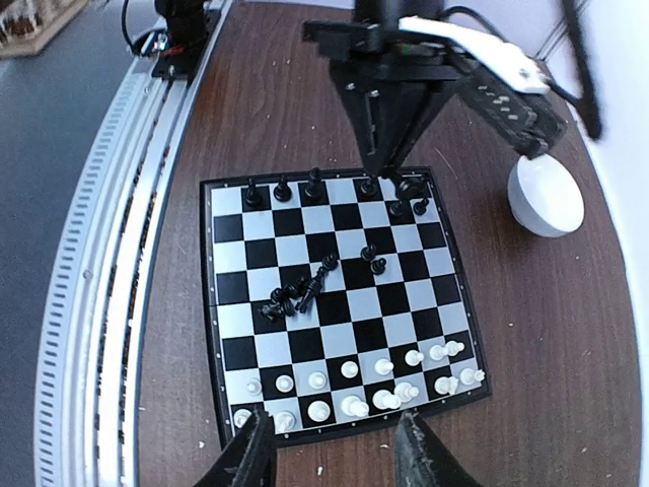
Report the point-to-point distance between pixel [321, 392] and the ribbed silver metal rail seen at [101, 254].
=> 278 mm
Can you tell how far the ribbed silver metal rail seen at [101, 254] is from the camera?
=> 327 mm
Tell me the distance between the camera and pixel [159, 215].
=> 357 mm
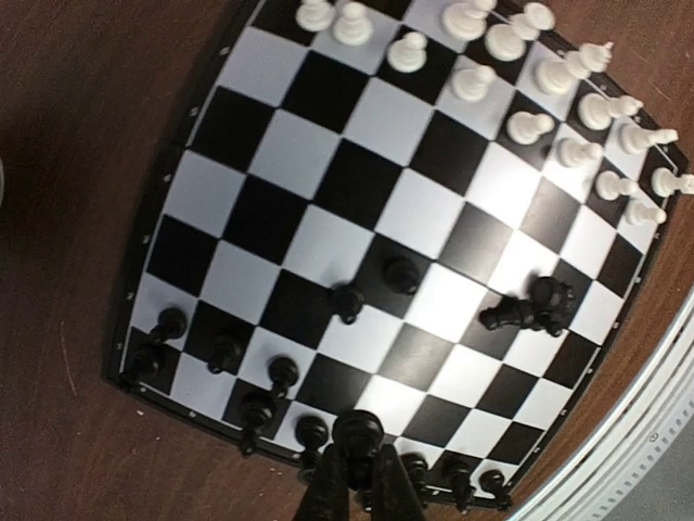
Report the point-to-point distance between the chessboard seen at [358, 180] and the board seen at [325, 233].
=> 28 mm
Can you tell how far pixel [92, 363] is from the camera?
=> 187 mm
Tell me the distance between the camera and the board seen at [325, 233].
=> 163 mm
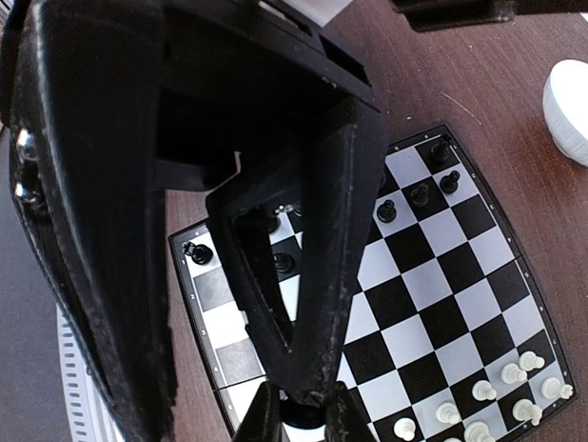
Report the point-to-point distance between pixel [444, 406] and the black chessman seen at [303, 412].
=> 174 mm
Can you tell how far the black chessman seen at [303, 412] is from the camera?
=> 80 mm
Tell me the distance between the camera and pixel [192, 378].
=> 250 mm
